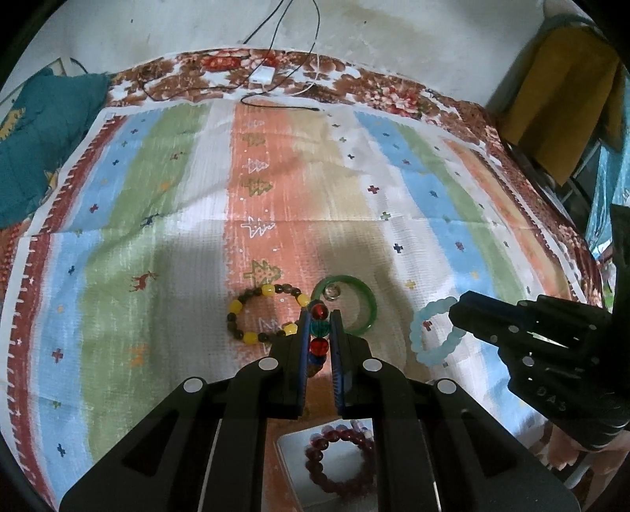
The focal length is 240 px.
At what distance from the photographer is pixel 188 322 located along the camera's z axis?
0.211 m

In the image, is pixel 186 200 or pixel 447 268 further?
pixel 447 268

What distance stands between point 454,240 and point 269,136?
0.388m

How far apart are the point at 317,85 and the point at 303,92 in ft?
0.276

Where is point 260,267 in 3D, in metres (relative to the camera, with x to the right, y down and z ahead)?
(-0.067, 0.008, 0.268)

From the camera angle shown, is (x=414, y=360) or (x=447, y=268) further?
(x=447, y=268)

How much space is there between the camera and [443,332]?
0.273 meters

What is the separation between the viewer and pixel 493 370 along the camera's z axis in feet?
0.824

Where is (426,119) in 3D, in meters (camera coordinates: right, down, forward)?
(0.396, -0.521, 0.726)

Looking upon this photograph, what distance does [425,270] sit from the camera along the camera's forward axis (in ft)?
1.060

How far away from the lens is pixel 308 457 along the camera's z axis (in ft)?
0.538

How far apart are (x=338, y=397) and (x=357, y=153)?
1.543 ft

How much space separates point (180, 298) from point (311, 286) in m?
0.145

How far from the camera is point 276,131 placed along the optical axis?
0.426 m

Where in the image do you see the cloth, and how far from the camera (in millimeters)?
(165, 221), 250 millimeters

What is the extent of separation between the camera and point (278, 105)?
0.493 metres

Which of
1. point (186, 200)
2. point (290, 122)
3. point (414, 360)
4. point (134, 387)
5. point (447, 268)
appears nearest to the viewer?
point (134, 387)

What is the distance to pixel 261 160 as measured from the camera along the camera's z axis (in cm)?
37.1
